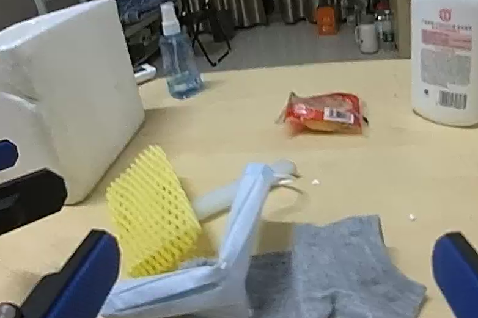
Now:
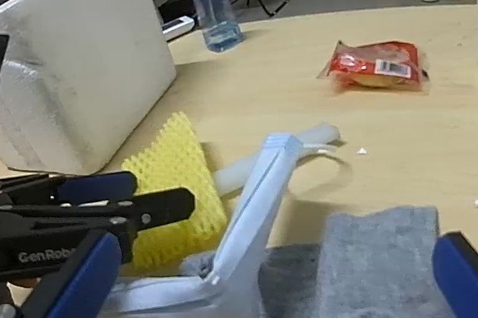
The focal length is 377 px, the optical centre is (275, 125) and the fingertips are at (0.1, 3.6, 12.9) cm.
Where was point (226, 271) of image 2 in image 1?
[231, 260]
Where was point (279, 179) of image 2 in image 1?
[259, 197]
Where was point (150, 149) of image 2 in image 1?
[132, 181]
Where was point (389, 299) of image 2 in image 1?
[348, 283]
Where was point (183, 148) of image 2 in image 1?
[166, 179]
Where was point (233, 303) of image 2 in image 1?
[234, 287]
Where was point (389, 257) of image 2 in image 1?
[347, 252]
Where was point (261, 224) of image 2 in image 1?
[250, 230]
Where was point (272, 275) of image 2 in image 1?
[255, 275]
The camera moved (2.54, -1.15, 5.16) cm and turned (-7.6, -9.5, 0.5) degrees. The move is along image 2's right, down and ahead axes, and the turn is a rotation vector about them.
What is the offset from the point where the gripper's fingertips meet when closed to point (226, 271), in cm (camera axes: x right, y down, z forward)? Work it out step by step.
In image 1: (231, 260)
Lens distortion: small
With the camera's turn undone = (231, 260) rotated by (7.6, 9.5, -0.5) degrees = (295, 205)
Disparity in x = 295 - 226 = 69 px
Pixels from centre = 295 - 275 = 20 px
Depth = (focal length * move right - pixels from centre * move ahead) / disparity = (377 * 2.54 - 20 * 5.16) / 69 = (957.58 - 103.2) / 69 = 854.38 / 69 = 12.4 cm
Right of the camera: about -1.7 cm
Down from the camera: about 5.1 cm
Offset = (right, down, depth) - fingertips = (-1.7, 5.1, 12.4) - (0.1, 3.6, 12.9) = (-1.8, 1.5, -0.5) cm
Would closing now pinch that exact spot? maybe
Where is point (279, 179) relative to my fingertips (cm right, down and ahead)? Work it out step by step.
In image 1: (259, 197)
Lens distortion: small
With the camera's turn undone = (259, 197) rotated by (7.6, 9.5, -0.5) degrees = (322, 146)
Disparity in x = 322 - 279 = 43 px
Pixels from centre = 322 - 275 = 47 px
Depth = (focal length * move right - pixels from centre * move ahead) / disparity = (377 * 2.54 - 47 * 5.16) / 43 = (957.58 - 242.52) / 43 = 715.06 / 43 = 16.6 cm
Right of the camera = (x - centre x) * depth / focal length = (279 - 275) * 16.6 / 377 = 0.2 cm
Down from the camera = (y - centre y) * depth / focal length = (179 - 125) * 16.6 / 377 = 2.4 cm
Offset = (right, down, depth) - fingertips = (0.2, 2.4, 16.6) - (0.1, 3.6, 12.9) = (0.1, -1.2, 3.7) cm
Would closing now pinch that exact spot? no
